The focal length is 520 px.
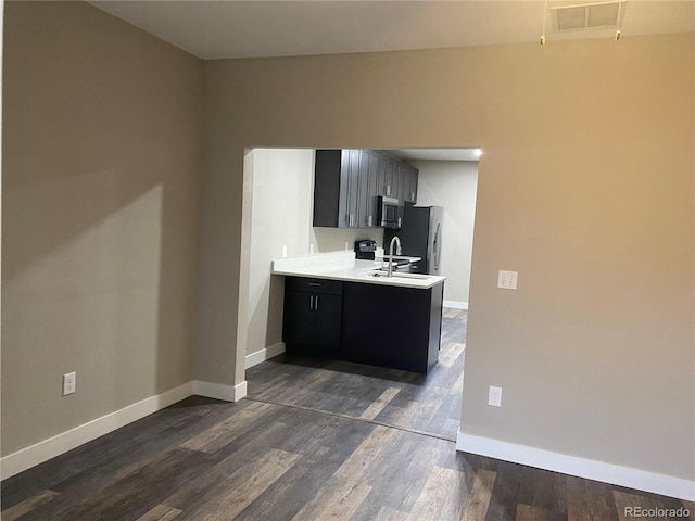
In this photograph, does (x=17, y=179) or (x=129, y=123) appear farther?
(x=129, y=123)

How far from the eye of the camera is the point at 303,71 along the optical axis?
3.58m

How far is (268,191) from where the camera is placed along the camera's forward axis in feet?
15.7

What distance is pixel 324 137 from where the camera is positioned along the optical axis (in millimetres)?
3555

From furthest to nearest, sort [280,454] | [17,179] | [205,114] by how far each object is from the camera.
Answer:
[205,114] > [280,454] > [17,179]

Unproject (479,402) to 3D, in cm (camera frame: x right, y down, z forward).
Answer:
(82, 88, 325)

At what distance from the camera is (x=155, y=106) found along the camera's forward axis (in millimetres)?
3432

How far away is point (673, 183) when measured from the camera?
2818mm

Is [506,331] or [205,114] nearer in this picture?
[506,331]

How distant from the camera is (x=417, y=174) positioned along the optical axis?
8.51 meters

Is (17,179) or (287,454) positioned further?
(287,454)

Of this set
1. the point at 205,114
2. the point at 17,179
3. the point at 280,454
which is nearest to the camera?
the point at 17,179

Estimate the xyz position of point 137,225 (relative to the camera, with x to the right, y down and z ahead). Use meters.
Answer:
(-1.35, -0.23, 3.34)

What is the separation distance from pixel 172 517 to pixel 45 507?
0.60 metres

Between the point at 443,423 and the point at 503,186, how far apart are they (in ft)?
5.58

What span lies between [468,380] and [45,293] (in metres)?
2.49

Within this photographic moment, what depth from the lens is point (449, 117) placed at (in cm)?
324

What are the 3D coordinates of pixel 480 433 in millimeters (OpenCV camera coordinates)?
(829, 1079, 3246)

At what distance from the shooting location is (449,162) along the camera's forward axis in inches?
332

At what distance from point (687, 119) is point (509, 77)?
3.18 ft

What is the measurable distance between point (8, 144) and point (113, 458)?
1756 mm

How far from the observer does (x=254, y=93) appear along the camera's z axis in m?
3.71

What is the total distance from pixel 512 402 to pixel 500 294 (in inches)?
25.9
